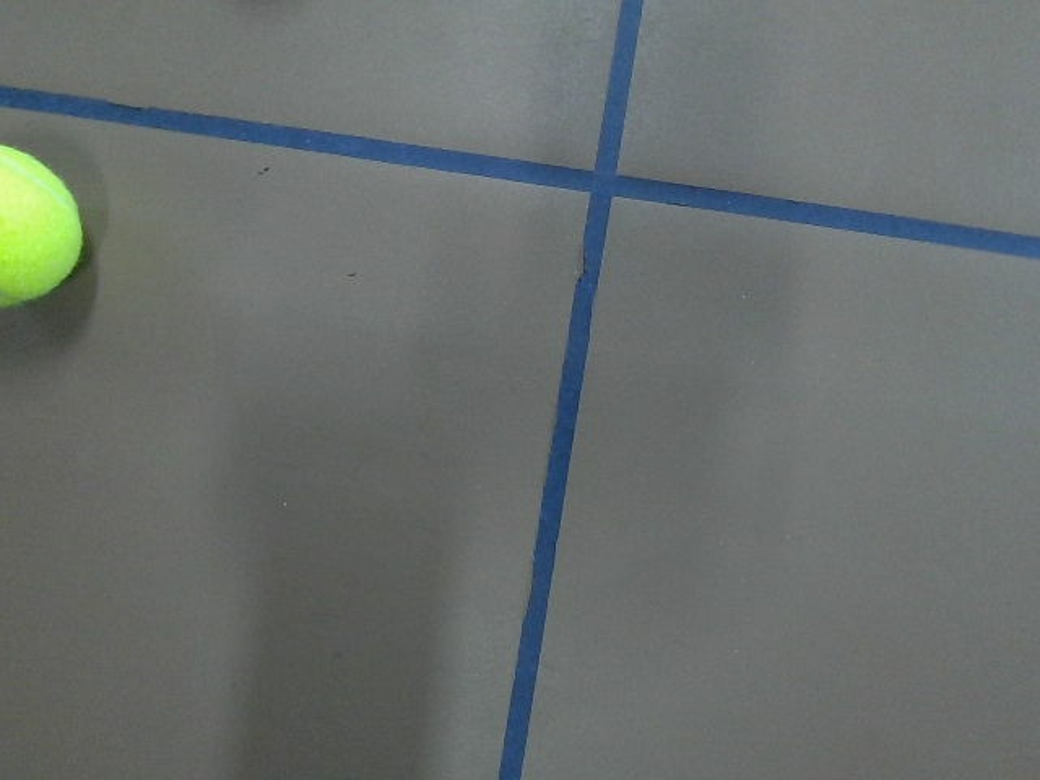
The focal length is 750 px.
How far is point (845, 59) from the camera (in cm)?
35.0
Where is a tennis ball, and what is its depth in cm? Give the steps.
Position in the image: (41, 234)
Endpoints: (41, 163), (41, 294)
Apparent size = 294 − 163 = 131 px
Real size ≈ 5.6 cm
Distance = focal length × real size / apparent size = 750 × 5.6 / 131 = 32.1 cm
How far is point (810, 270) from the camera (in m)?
0.348
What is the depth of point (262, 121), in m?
0.356
